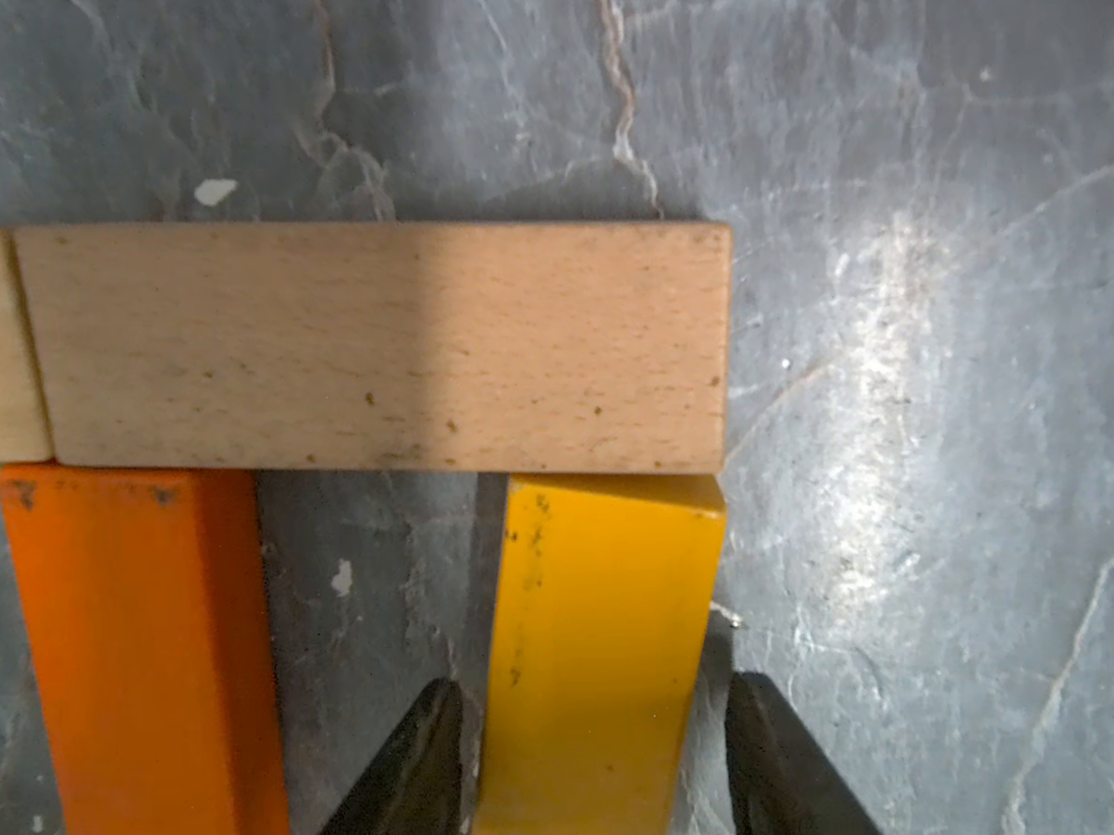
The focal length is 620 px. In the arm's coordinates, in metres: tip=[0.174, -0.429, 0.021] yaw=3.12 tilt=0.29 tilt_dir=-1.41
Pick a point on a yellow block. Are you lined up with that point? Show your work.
Yellow block: at (602, 573)
Spot straight below the gripper: (594, 723)
Offset right in the image ≈ 0.002 m
Offset up in the image ≈ 0.028 m
Image right, in the arm's axes = (cos(yaw), sin(yaw)) = (cos(3.12), sin(3.12)) = (-1.000, 0.022)
Image up, in the arm's axes = (-sin(yaw), cos(yaw)) = (-0.022, -1.000)
Move = offset right * image right + offset up * image up = 0.002 * (-1.000, 0.022) + 0.028 * (-0.022, -1.000) = (-0.003, -0.028) m
Goal = tip + move = (0.174, -0.429) + (-0.003, -0.028) = (0.171, -0.457) m
Length of the move = sqrt((-0.003)^2 + (-0.028)^2) = 0.028 m
Lined up (within 0.02 m)? 0.028 >= 0.02, so no
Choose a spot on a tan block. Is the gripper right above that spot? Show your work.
Tan block: at (381, 342)
Spot straight below the gripper: (594, 723)
Offset right in the image ≈ -0.026 m
Offset up in the image ≈ 0.056 m
Image right, in the arm's axes = (cos(yaw), sin(yaw)) = (cos(3.12), sin(3.12)) = (-1.000, 0.022)
Image up, in the arm's axes = (-sin(yaw), cos(yaw)) = (-0.022, -1.000)
Move = offset right * image right + offset up * image up = -0.026 * (-1.000, 0.022) + 0.056 * (-0.022, -1.000) = (0.025, -0.057) m
Goal = tip + move = (0.174, -0.429) + (0.025, -0.057) = (0.199, -0.486) m
Length of the move = sqrt(0.025^2 + (-0.057)^2) = 0.062 m
Lined up (within 0.02 m)? 0.062 >= 0.02, so no
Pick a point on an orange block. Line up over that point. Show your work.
Orange block: at (141, 657)
Spot straight below the gripper: (594, 723)
Offset right in the image ≈ -0.065 m
Offset up in the image ≈ 0.014 m
Image right, in the arm's axes = (cos(yaw), sin(yaw)) = (cos(3.12), sin(3.12)) = (-1.000, 0.022)
Image up, in the arm's axes = (-sin(yaw), cos(yaw)) = (-0.022, -1.000)
Move = offset right * image right + offset up * image up = -0.065 * (-1.000, 0.022) + 0.014 * (-0.022, -1.000) = (0.065, -0.015) m
Goal = tip + move = (0.174, -0.429) + (0.065, -0.015) = (0.239, -0.444) m
Length of the move = sqrt(0.065^2 + (-0.015)^2) = 0.067 m
Lined up to begin with (within 0.02 m)? 0.067 >= 0.02, so no
